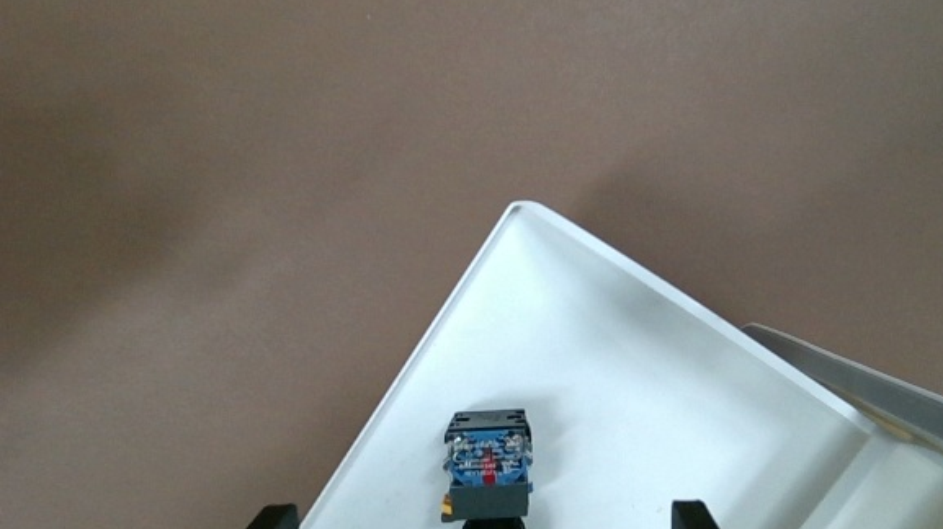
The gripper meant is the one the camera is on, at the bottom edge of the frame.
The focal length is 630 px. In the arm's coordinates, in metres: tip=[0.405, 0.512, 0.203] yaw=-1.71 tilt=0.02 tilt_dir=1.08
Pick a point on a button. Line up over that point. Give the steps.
Button: pixel (492, 506)
Going straight down, the gripper lands at: (506, 386)
Offset right in the picture ≈ -0.005 m
Offset up in the picture ≈ -0.044 m
Picture right, in the arm's axes = (cos(yaw), sin(yaw)) = (cos(-1.71), sin(-1.71)) = (-0.139, -0.990)
Picture up, in the arm's axes = (-sin(yaw), cos(yaw)) = (0.990, -0.139)
Move = offset right · picture right + offset up · picture up = -0.005 · (-0.139, -0.990) + (-0.044) · (0.990, -0.139) = (-0.043, 0.011) m
Target = tip + move = (0.405, 0.512) + (-0.043, 0.011) = (0.362, 0.523) m
Length of the move = √((-0.043)² + 0.011²) = 0.044 m
Lined up already (within 0.02 m)? 0.044 ≥ 0.02, so no
